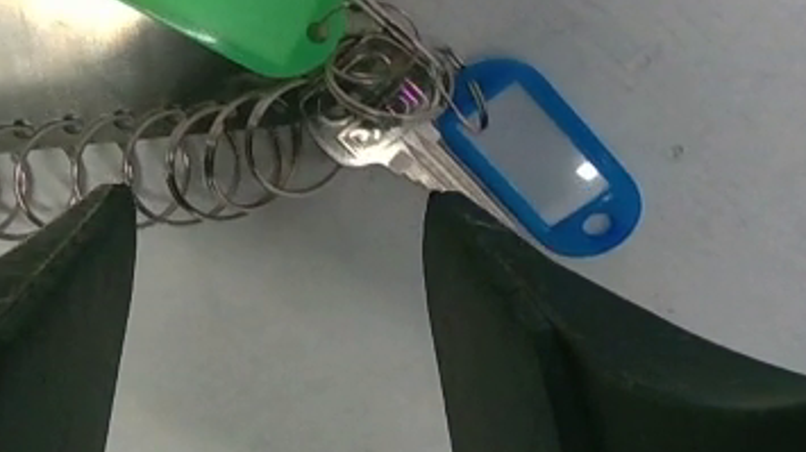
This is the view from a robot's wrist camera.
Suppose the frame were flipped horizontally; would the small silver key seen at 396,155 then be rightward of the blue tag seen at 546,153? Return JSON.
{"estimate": "yes"}
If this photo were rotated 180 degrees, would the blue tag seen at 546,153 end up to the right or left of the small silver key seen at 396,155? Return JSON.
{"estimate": "left"}
